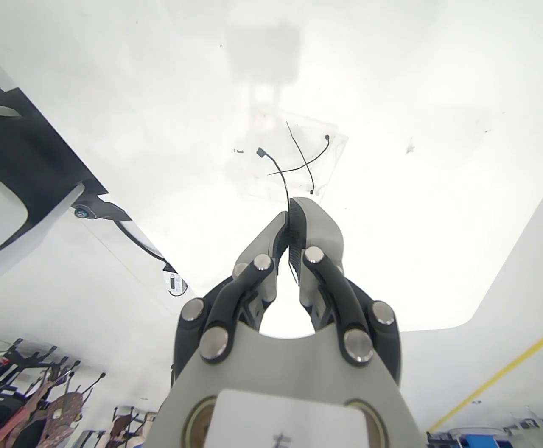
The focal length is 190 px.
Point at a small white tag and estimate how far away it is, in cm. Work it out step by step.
Position in the image: (246, 419)
Opposite edges: (211, 418), (365, 418)
Size in the image = 365 − 211 = 154 px
Actual size ≈ 3.5 cm
Depth = focal length × actual size / size in the image = 190 × 3.5 / 154 = 4.3 cm
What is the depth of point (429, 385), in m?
2.419
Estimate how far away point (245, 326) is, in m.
0.062
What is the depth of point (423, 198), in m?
0.260
